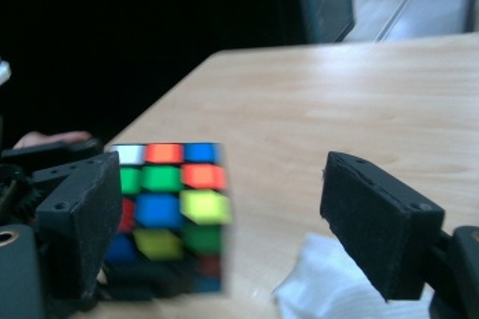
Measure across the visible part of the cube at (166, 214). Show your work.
Real size ≈ 7.5 cm
Opposite edges: (166, 143), (166, 296)
Size in the image = 296 − 143 = 153 px
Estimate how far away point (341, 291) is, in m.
0.209
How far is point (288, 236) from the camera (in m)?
0.263
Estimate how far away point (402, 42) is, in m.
0.427
